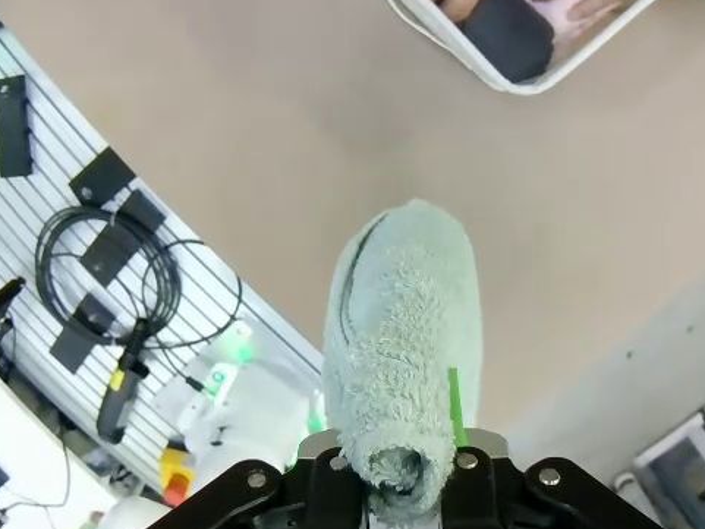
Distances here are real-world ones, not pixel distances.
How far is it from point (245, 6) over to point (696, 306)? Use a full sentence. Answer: The distance separating point (245, 6) and point (696, 306) is roughly 168.0 cm.
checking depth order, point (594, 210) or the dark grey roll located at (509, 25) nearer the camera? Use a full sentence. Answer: Between point (594, 210) and the dark grey roll located at (509, 25), the lens is nearest to the dark grey roll located at (509, 25).
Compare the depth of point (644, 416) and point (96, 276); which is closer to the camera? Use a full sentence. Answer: The nearer to the camera, of point (644, 416) and point (96, 276), is point (96, 276).
